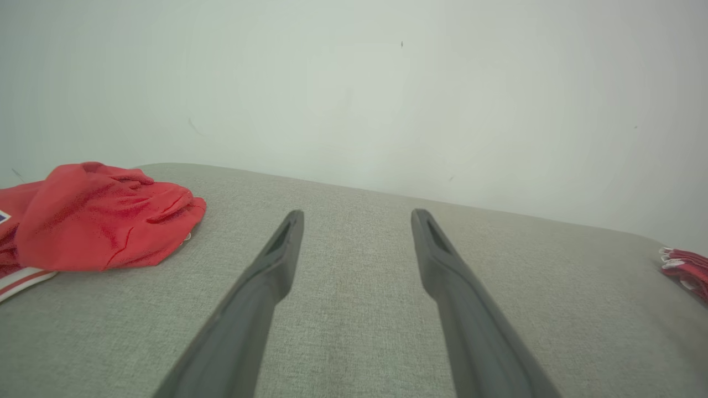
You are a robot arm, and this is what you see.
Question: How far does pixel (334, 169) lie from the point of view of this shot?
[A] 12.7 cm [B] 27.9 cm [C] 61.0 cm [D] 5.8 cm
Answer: C

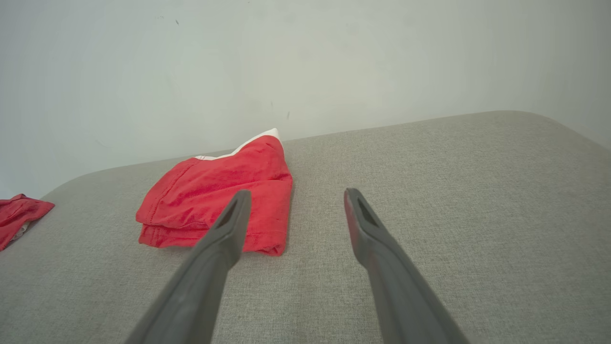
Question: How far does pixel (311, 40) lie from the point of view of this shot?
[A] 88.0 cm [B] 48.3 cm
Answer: B

